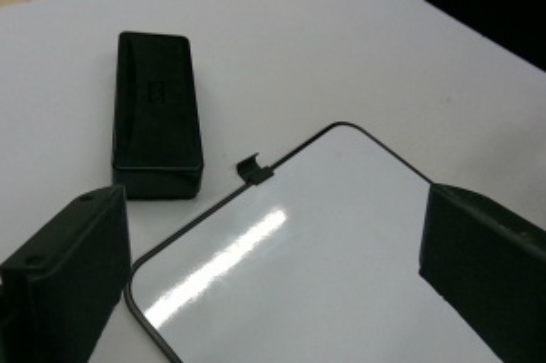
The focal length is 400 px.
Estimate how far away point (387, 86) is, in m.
0.352
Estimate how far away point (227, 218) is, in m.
0.227
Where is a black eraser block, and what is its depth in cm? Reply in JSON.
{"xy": [158, 164], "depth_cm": 21.3}
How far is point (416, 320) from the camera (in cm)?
20.9
